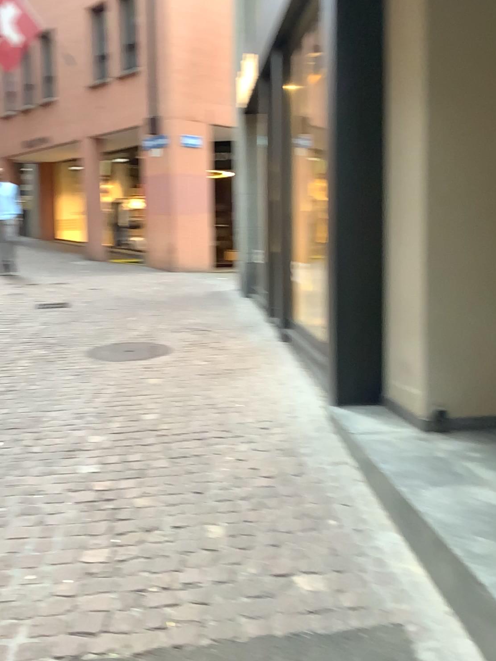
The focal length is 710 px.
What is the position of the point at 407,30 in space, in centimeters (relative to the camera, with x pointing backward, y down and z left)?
(-345, -150, -79)

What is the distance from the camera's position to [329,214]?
3999mm

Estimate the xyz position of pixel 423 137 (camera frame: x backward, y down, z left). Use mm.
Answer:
(-3403, -940, -856)

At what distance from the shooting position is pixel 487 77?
337 cm

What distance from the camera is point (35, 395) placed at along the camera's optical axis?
4650 millimetres

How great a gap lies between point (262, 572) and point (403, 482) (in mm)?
692

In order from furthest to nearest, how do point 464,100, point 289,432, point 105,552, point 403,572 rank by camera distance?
1. point 289,432
2. point 464,100
3. point 105,552
4. point 403,572

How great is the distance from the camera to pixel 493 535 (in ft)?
7.48

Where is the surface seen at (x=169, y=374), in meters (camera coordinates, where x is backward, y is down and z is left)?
(-4.99, 0.31, 0.55)

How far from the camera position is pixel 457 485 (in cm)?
272

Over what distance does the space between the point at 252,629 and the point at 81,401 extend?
2.57 m

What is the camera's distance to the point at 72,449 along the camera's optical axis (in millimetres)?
3675

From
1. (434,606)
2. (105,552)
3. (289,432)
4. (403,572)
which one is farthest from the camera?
(289,432)

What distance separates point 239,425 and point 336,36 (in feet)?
7.34

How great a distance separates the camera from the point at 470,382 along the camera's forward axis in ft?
11.6

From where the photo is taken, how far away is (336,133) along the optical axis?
12.8ft

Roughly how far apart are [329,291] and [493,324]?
0.95 metres

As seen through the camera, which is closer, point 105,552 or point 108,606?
point 108,606

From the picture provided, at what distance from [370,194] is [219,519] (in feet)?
6.63

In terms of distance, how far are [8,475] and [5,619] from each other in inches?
47.5

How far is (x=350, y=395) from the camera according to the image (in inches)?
161
